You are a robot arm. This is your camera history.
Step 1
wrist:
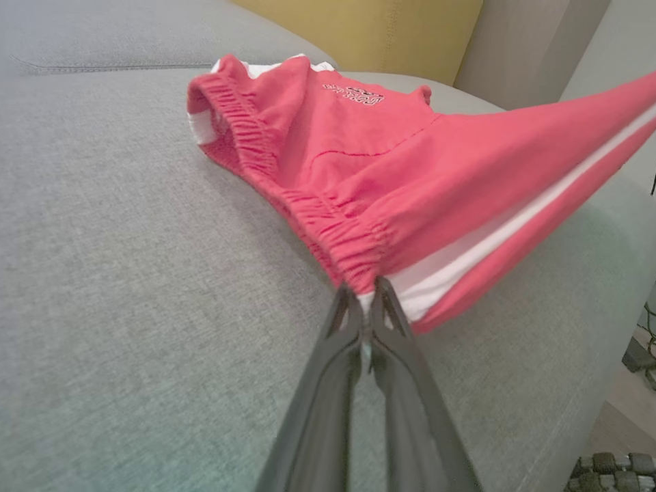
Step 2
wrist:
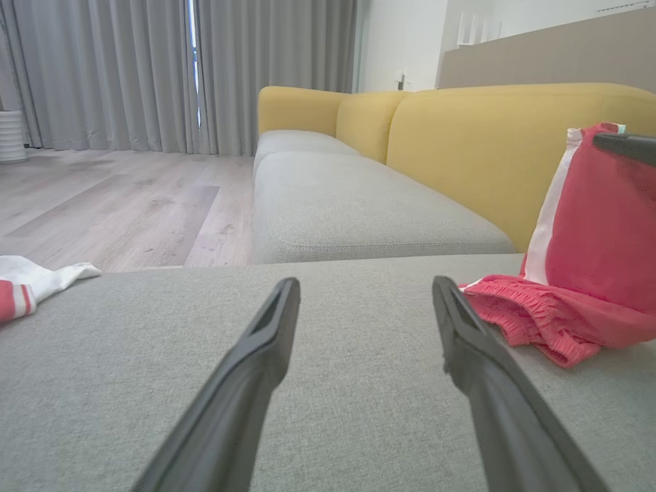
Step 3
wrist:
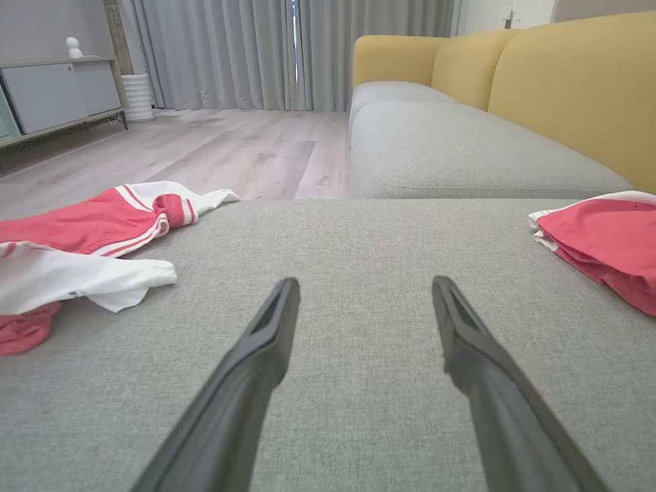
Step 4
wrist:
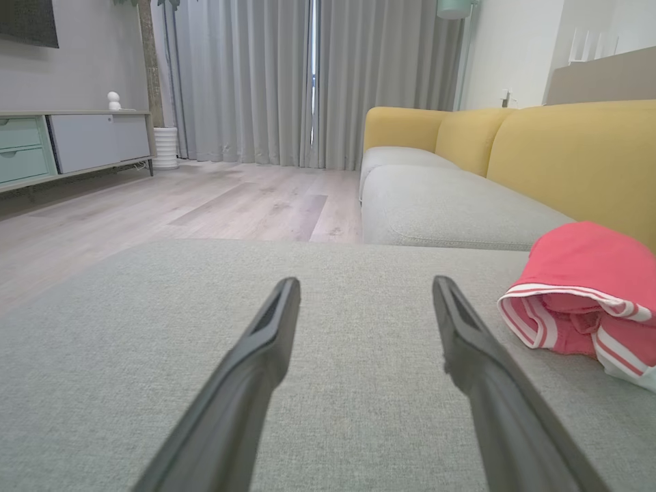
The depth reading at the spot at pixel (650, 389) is 0.223 meters.
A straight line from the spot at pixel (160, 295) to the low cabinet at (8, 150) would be 1.989 meters long.
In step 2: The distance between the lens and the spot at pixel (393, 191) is 0.896 meters.
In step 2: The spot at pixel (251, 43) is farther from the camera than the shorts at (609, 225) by 2.984 meters.
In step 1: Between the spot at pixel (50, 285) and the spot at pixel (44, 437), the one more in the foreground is the spot at pixel (44, 437).
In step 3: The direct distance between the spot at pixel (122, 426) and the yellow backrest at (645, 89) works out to 1.000 meters.
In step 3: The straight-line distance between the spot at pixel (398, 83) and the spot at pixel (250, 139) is 1.083 meters.
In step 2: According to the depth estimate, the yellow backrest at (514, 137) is 0.778 meters from the camera.
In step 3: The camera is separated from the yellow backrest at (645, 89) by 0.631 meters.
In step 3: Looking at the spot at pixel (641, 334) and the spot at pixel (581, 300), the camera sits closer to the spot at pixel (641, 334).
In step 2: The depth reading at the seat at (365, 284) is 0.380 meters.
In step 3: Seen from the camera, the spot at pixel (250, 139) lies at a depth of 2.397 meters.
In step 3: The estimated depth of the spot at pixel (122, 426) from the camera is 0.176 meters.
